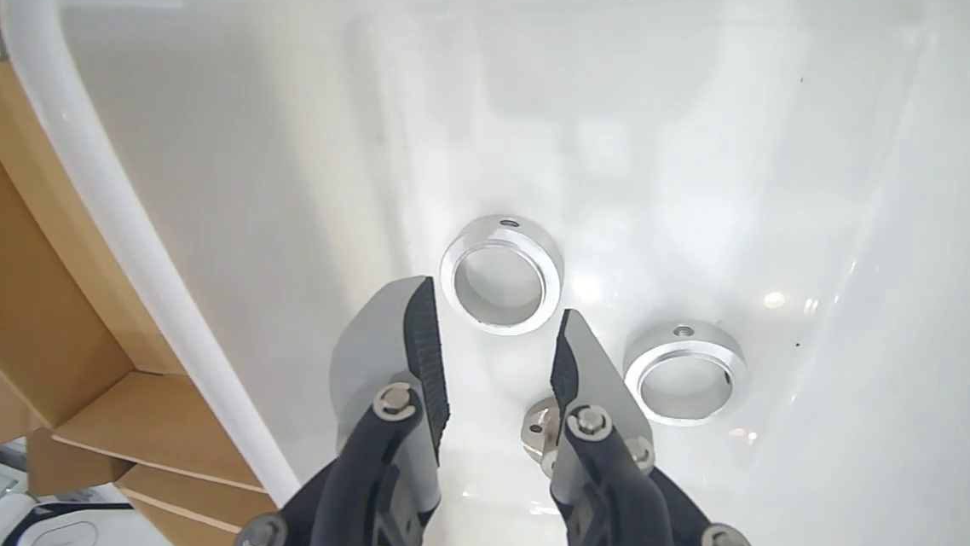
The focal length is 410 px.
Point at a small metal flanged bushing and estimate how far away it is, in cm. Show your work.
Position in the image: (501, 274)
Edges: (458, 236), (551, 313)
Size in pixels = sqrt((551 - 458)^2 + (313 - 236)^2) = 121 px
True size ≈ 4.9 cm
Depth = focal length * true size / size in pixels = 410 * 4.9 / 121 = 16.6 cm
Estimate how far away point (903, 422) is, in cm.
16.5
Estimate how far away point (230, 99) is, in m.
0.156
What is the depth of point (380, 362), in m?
0.100
